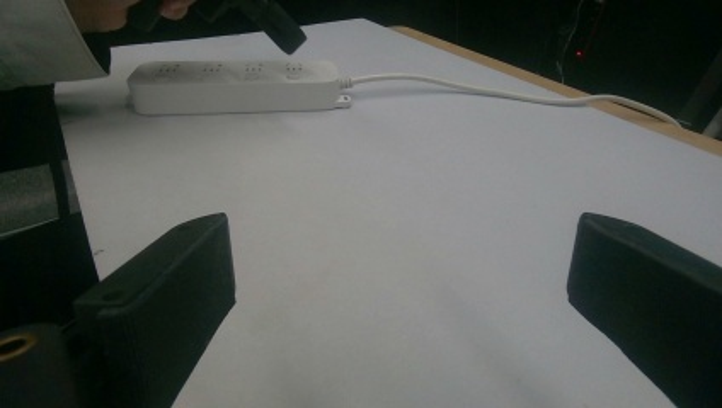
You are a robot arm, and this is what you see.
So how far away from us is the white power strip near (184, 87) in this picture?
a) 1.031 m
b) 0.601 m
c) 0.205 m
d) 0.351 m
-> d
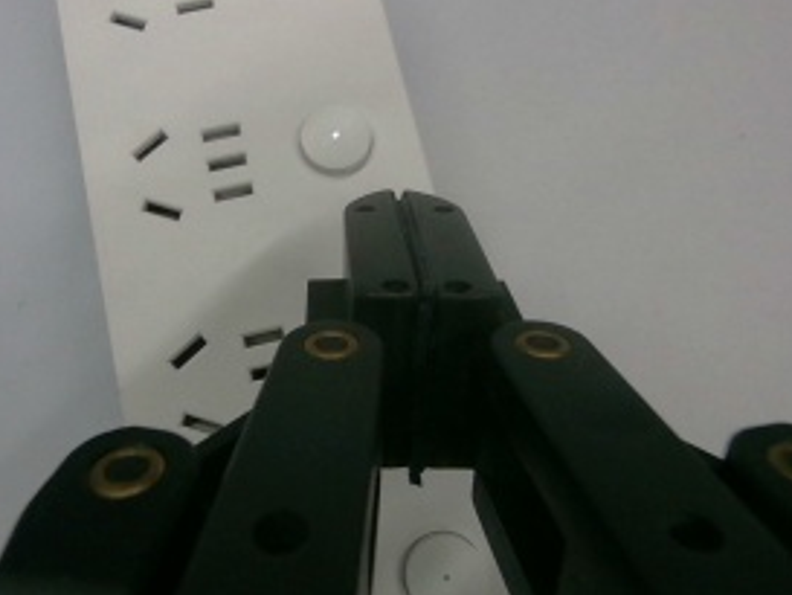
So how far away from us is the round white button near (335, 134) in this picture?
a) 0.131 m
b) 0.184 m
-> a
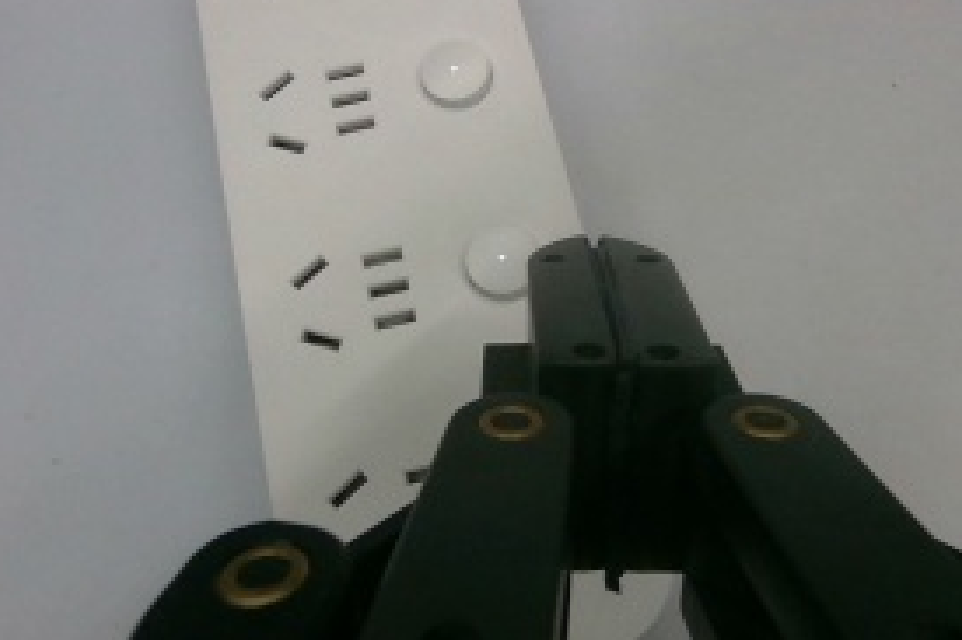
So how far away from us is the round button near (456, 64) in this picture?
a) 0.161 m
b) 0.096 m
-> a
